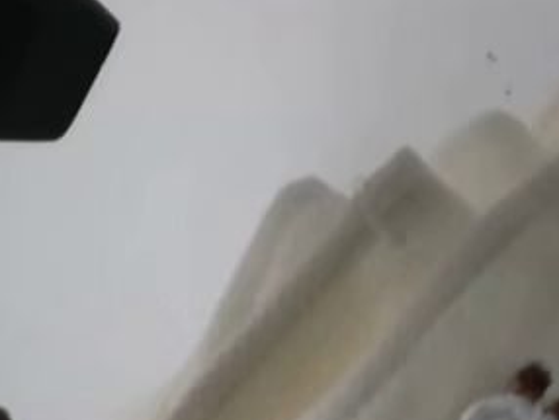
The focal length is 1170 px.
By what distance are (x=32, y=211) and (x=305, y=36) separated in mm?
94

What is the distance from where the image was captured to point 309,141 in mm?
264

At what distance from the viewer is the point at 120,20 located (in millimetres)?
317

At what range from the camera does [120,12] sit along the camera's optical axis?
1.043 feet

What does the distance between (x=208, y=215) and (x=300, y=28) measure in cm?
4.9

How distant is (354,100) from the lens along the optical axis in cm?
26.0

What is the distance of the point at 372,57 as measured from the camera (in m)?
0.260

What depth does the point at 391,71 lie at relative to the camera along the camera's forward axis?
0.255 meters

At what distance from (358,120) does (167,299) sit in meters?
0.063

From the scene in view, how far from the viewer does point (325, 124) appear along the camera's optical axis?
26.3cm

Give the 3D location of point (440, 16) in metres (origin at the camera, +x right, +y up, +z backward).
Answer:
(0.035, 0.041, -0.251)

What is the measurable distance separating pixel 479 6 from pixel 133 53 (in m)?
0.104

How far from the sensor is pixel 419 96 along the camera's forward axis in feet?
0.817

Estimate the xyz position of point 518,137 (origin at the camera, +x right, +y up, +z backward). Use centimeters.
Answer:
(4.6, 1.4, -22.4)

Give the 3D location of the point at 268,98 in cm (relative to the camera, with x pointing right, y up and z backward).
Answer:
(-0.3, 2.6, -27.6)

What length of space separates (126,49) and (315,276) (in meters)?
0.120

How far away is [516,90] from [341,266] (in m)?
0.052

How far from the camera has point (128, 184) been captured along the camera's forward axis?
29.7 centimetres
